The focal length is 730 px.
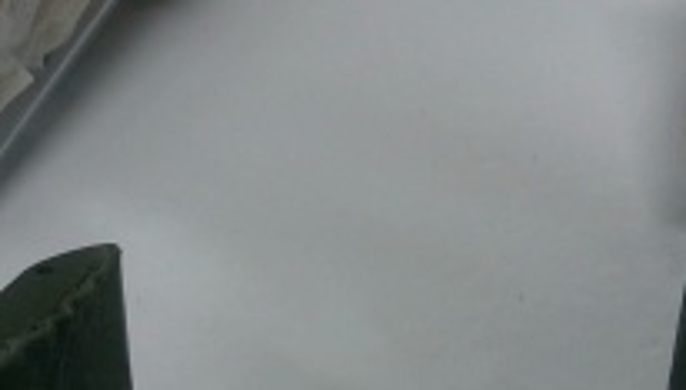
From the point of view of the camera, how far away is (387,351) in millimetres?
135

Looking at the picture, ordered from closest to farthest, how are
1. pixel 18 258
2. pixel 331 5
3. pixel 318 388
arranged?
pixel 318 388 → pixel 18 258 → pixel 331 5

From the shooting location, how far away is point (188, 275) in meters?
0.151

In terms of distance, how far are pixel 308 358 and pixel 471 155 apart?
5.7cm

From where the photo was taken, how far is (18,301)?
0.076 metres

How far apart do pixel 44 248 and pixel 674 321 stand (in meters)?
0.130

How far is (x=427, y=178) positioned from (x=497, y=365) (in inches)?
1.74

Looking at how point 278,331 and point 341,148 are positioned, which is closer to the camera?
point 278,331

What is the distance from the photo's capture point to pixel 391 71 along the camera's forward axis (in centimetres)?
17.6

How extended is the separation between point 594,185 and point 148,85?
0.110m

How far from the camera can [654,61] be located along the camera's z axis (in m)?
0.167

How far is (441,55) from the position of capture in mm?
177

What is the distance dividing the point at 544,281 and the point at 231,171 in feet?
0.238

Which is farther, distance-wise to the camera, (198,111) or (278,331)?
(198,111)

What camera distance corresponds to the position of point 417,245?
147 mm

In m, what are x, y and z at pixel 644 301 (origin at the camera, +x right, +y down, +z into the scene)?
(0.056, 0.020, 0.134)

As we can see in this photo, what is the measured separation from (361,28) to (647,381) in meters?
0.108

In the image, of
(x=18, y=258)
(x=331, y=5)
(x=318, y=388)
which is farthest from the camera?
(x=331, y=5)

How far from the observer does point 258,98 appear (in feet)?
0.580

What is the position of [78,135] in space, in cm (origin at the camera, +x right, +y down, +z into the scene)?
(-6.5, -1.5, 17.8)

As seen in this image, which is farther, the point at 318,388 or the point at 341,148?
the point at 341,148

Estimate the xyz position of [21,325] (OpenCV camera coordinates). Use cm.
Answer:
(-3.2, 1.3, 7.1)

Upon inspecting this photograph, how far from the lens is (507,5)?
0.605 ft
